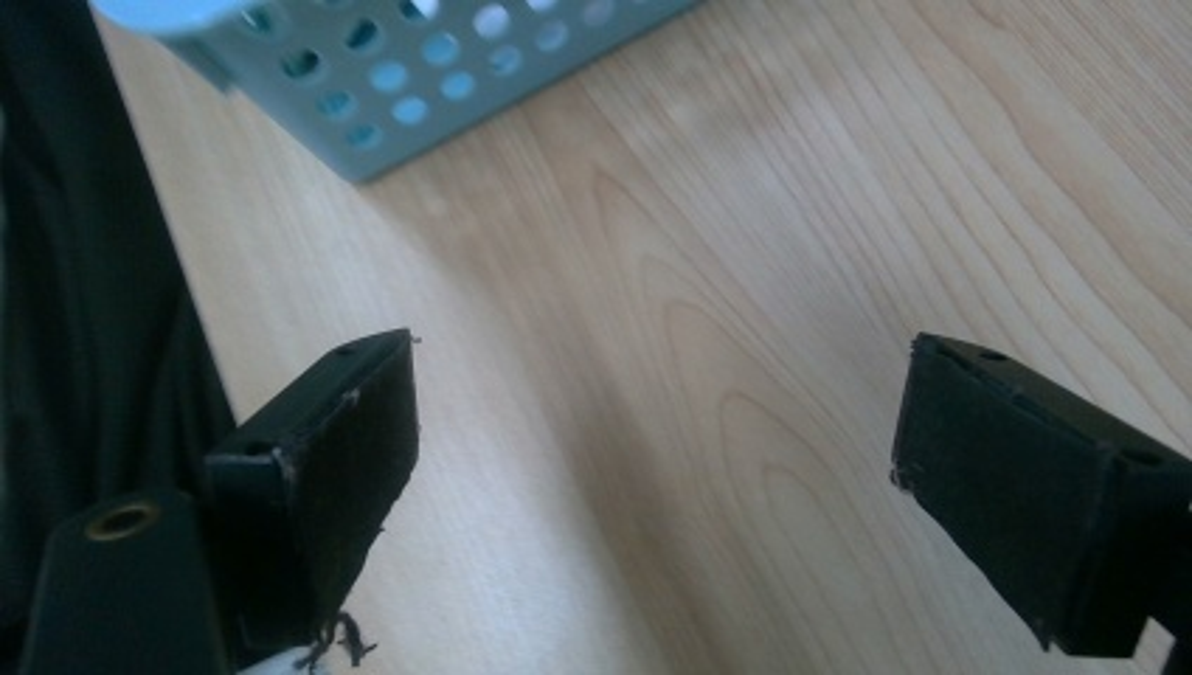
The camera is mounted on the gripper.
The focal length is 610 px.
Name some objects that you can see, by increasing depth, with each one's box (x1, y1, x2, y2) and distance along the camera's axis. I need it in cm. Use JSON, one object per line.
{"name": "light blue plastic basket", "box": [96, 0, 697, 180], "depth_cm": 15.3}
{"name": "black cloth", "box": [0, 0, 233, 672], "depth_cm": 21.9}

